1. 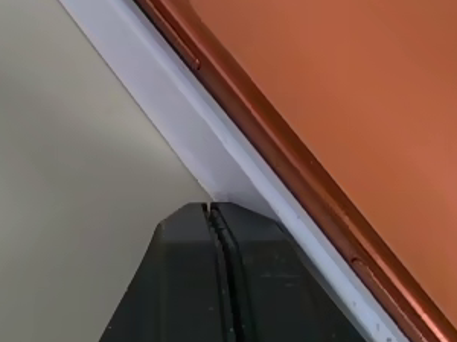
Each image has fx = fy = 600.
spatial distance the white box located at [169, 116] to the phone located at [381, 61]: 1.4 in
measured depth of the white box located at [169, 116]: 3.8 in
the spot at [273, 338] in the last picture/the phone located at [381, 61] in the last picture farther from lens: The phone located at [381, 61] in the last picture
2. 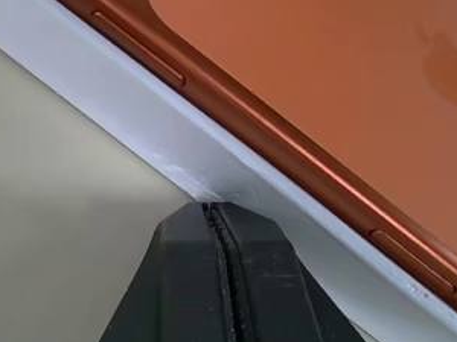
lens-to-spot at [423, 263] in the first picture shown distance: 3.4 in
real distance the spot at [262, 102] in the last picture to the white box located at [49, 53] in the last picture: 1.3 in
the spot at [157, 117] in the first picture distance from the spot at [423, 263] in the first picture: 1.9 in
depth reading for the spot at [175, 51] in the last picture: 3.3 in
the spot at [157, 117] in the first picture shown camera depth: 4.0 in
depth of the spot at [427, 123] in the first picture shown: 3.8 in
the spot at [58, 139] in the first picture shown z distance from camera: 4.0 in
